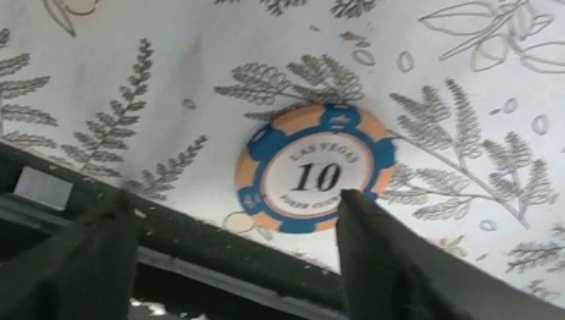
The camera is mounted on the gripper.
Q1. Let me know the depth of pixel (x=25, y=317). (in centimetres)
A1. 7.5 cm

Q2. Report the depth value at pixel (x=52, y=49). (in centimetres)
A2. 11.8 cm

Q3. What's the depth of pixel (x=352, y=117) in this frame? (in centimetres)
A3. 14.7 cm

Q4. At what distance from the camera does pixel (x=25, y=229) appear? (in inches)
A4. 6.0 in

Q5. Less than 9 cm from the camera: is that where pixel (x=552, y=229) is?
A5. no

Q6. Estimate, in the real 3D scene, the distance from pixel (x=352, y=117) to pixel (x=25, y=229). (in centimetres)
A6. 8.5 cm

